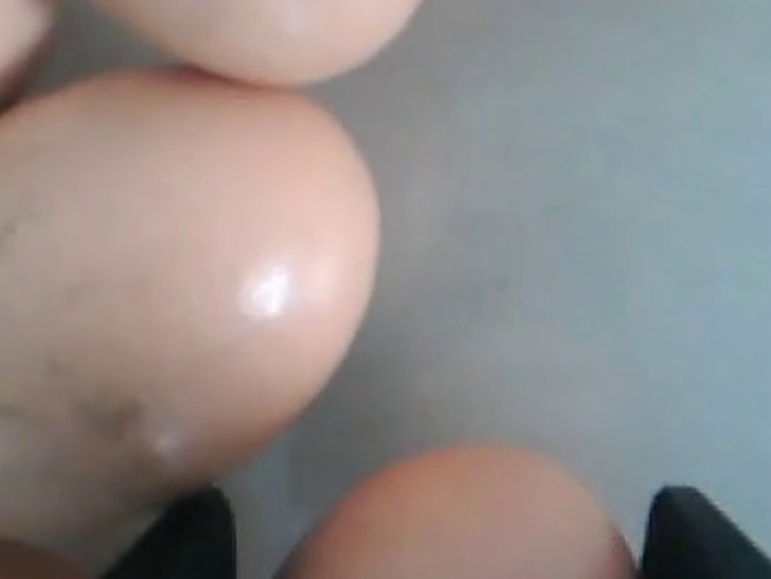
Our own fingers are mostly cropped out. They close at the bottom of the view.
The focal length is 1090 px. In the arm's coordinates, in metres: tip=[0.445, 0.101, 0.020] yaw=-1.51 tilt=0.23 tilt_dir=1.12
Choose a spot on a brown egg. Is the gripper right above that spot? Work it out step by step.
Brown egg: at (122, 283)
Spot straight below the gripper: (445, 566)
Offset right in the picture ≈ -0.022 m
Offset up in the picture ≈ 0.037 m
Picture right, in the arm's axes = (cos(yaw), sin(yaw)) = (cos(-1.51), sin(-1.51)) = (0.061, -0.998)
Picture up, in the arm's axes = (-sin(yaw), cos(yaw)) = (0.998, 0.061)
Move = offset right · picture right + offset up · picture up = -0.022 · (0.061, -0.998) + 0.037 · (0.998, 0.061) = (0.036, 0.024) m
Target = tip + move = (0.445, 0.101) + (0.036, 0.024) = (0.481, 0.125) m
Distance to move = √(0.036² + 0.024²) = 0.043 m
Lined up (within 0.02 m)? 0.043 ≥ 0.02, so no
